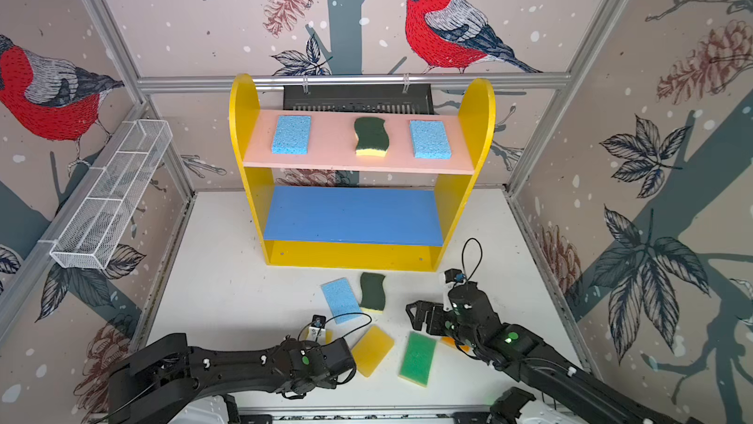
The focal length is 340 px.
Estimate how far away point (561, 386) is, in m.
0.51
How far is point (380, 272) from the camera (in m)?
0.99
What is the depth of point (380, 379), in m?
0.83
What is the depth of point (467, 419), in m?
0.76
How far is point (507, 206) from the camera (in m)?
1.19
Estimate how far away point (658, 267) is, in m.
0.69
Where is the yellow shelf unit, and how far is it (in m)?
(372, 226), 0.961 m
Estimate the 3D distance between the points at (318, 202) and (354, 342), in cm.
39.8
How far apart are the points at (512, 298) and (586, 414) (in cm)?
49.5
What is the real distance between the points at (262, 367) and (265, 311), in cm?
42.7
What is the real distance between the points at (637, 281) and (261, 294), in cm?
90.5
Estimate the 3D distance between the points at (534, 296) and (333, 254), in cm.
58.8
